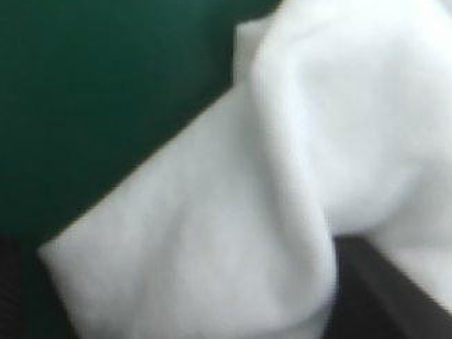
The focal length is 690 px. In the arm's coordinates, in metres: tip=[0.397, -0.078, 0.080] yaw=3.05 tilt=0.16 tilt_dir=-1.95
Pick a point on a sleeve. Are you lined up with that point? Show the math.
Sleeve: pixel (205, 321)
Where the gripper would land: (180, 284)
Error right in the picture ≈ 0.003 m
Error up in the picture ≈ -0.001 m
Picture right, in the arm's axes = (cos(yaw), sin(yaw)) = (cos(3.05), sin(3.05)) = (-0.996, 0.091)
Picture up, in the arm's axes = (-sin(yaw), cos(yaw)) = (-0.091, -0.996)
Move = error right · picture right + error up · picture up = 0.003 · (-0.996, 0.091) + (-0.001) · (-0.091, -0.996) = (-0.003, 0.001) m
Target = tip + move = (0.397, -0.078) + (-0.003, 0.001) = (0.394, -0.077) m
Length of the move = √((-0.003)² + 0.001²) = 0.003 m
Lined up (within 0.02 m)? 0.003 < 0.02, so yes
